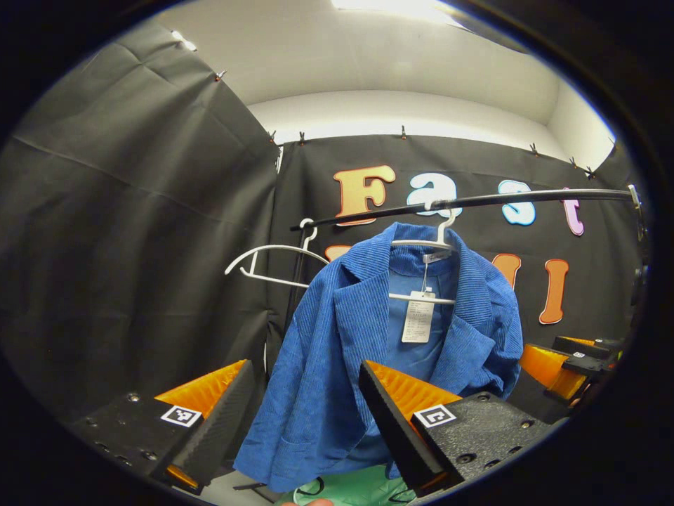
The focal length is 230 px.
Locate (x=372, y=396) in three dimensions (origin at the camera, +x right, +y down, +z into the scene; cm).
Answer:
(2.6, 10.1, 11.3)

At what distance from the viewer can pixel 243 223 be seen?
891 mm

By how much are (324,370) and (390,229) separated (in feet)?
0.812

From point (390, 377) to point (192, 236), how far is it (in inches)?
28.70

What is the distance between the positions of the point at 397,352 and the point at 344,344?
0.366 ft

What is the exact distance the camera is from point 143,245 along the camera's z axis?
436 mm

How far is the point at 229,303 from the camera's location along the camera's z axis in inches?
31.27

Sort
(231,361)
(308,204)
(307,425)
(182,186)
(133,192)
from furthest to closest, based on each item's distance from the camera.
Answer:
(308,204), (231,361), (182,186), (133,192), (307,425)

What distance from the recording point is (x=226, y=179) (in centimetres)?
75.5

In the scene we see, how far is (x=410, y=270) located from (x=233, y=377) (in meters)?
0.308

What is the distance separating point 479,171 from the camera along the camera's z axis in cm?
83.0

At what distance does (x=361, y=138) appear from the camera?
40.01 inches

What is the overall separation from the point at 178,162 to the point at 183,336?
63.8cm

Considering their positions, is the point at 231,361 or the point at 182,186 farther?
the point at 231,361

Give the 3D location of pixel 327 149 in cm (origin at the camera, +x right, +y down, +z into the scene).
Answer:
(-3.5, -61.5, 106.2)

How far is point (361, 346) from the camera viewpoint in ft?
0.839

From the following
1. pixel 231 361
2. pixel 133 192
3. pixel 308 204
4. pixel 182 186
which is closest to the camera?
pixel 133 192

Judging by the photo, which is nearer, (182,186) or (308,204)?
(182,186)

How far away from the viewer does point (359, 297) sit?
27.9 cm

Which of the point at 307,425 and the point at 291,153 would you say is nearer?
the point at 307,425

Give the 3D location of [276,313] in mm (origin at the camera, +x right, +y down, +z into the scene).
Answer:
(-264, 307, 933)

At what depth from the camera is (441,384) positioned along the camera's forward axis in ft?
0.789

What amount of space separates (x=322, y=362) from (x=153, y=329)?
1.792ft
